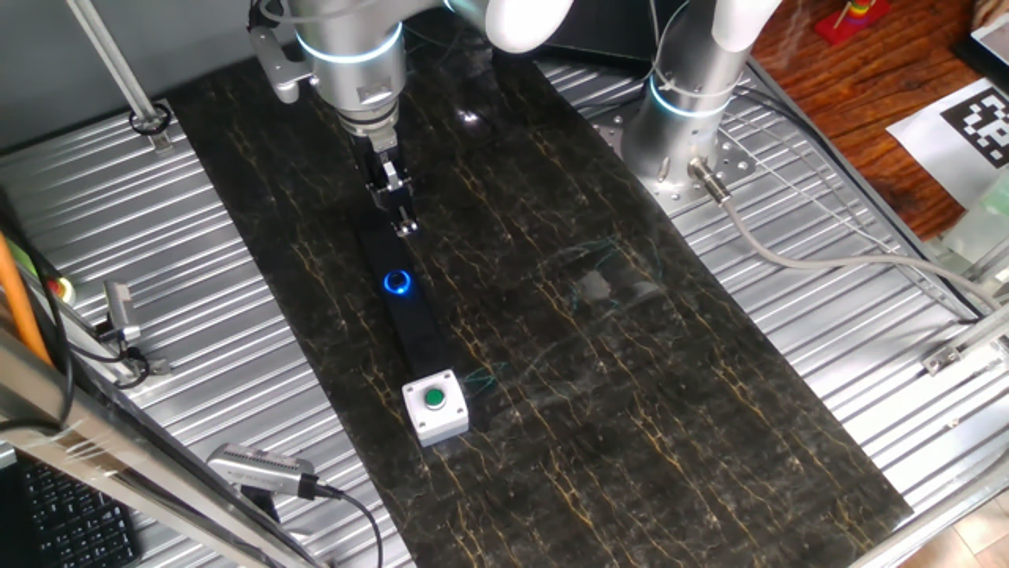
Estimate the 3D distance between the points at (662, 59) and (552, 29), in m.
0.43
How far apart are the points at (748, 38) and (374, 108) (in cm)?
52.9
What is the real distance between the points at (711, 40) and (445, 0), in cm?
44.4
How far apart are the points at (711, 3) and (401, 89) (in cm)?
41.8
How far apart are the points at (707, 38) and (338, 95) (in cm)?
50.9
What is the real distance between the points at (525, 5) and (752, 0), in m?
0.41
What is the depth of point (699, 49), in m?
0.98
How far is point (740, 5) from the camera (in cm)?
88.5
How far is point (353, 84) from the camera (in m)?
0.71
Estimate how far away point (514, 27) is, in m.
0.63
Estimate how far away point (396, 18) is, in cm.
68.5
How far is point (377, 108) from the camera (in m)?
0.75
